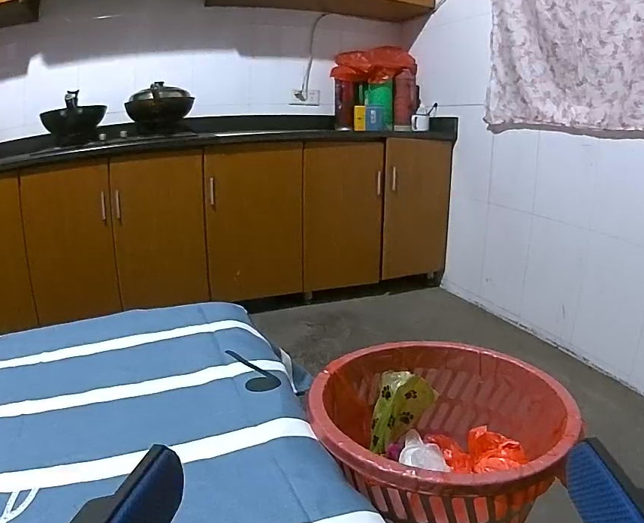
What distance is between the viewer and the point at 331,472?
0.32 meters

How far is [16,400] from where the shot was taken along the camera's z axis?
0.41 m

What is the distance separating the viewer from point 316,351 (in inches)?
64.75

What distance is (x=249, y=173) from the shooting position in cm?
181.4

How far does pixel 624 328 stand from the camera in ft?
4.24

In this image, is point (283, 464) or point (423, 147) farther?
point (423, 147)

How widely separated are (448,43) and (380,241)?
41.27 inches

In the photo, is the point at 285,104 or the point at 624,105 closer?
the point at 624,105

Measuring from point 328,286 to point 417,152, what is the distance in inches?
28.84

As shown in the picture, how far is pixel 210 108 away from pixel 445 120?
115.0 centimetres

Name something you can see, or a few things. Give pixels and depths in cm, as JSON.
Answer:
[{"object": "red basket", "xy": [465, 508], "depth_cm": 31.9}, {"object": "yellow-green wrapper", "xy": [400, 408], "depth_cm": 46.2}, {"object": "orange bag", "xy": [487, 449], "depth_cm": 44.6}, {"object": "white scrap", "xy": [423, 453], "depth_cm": 40.1}]

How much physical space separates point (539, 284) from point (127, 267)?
5.306 feet

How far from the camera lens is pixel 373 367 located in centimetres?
53.2

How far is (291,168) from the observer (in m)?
1.87

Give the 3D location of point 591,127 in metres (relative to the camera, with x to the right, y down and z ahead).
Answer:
(0.896, -0.485, 1.340)

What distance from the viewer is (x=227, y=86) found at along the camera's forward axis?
219.4 cm

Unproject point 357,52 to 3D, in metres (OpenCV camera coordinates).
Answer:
(0.160, -1.123, 2.296)
